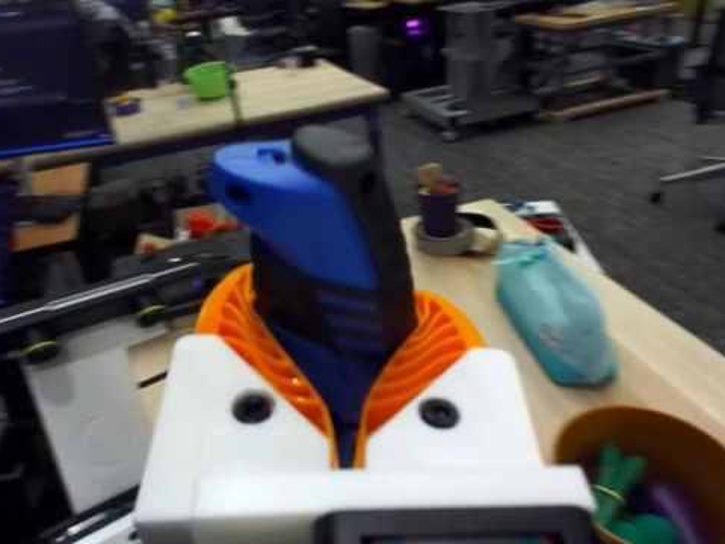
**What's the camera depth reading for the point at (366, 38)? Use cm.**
About 446 cm.

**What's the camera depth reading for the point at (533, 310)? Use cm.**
About 63 cm.

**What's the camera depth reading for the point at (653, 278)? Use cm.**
About 210 cm.

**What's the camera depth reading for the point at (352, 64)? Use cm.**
About 464 cm.

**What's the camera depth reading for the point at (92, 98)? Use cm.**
About 131 cm.

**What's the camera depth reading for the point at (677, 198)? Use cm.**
About 267 cm.

